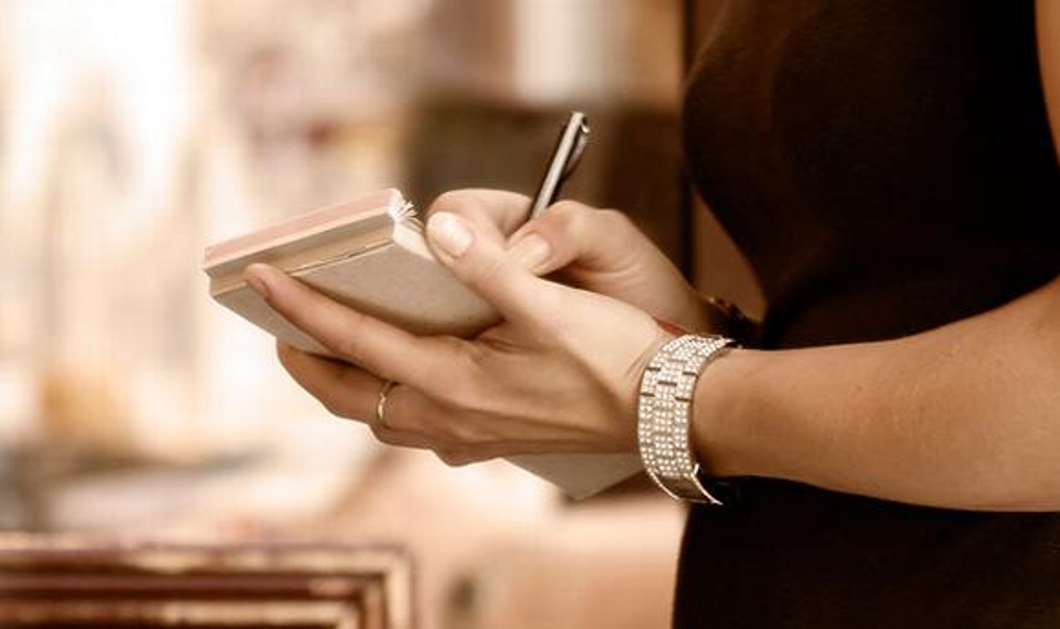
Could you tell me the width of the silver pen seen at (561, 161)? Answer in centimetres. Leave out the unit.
1.0
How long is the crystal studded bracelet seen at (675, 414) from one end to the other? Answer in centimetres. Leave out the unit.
5.7
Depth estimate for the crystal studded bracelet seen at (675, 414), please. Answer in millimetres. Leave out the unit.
918
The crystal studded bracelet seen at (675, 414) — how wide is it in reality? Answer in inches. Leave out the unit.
0.7
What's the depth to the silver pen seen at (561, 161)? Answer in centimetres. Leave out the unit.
103.2
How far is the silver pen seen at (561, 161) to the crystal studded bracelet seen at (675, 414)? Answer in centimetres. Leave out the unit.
15.5
